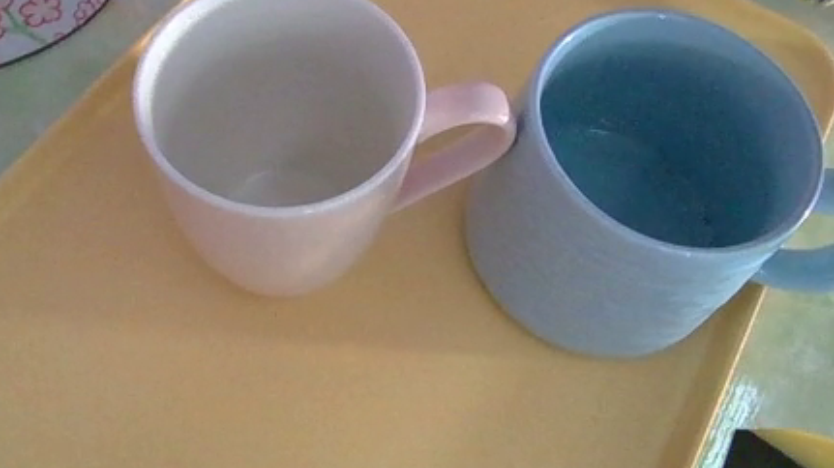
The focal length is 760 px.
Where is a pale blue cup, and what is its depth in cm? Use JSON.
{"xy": [655, 184], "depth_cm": 31.1}
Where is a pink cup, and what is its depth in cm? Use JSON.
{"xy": [285, 107], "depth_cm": 27.6}
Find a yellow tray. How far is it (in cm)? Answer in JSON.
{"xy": [358, 461], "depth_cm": 26.3}
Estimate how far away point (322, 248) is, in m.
0.221
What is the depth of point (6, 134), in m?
0.322
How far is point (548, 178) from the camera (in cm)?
23.0
